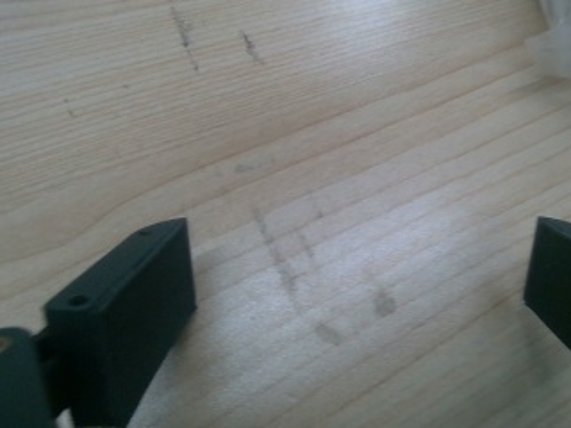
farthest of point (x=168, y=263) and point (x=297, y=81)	Point (x=297, y=81)
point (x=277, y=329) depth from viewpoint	109 millimeters
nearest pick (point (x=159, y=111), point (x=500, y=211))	Point (x=500, y=211)
